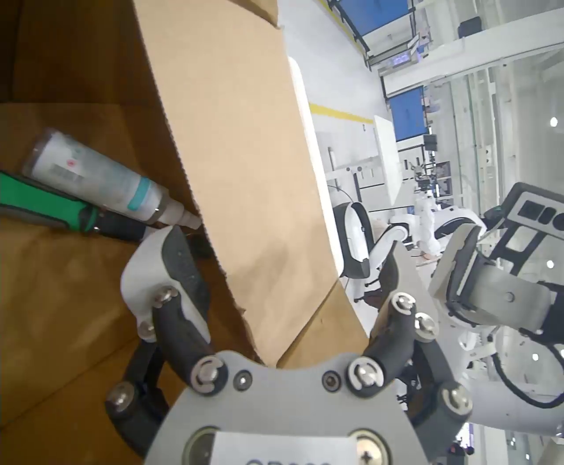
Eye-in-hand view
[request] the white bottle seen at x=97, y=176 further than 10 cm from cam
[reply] Yes
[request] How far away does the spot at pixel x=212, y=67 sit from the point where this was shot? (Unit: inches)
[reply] Around 4.2 in.
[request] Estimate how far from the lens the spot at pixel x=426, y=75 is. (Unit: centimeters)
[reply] That's 489.8 cm.
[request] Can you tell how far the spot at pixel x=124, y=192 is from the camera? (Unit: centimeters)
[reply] 16.6 cm.
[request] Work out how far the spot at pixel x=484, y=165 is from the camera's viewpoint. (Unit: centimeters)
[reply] 559.3 cm or so.
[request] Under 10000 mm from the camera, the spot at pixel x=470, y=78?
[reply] Yes
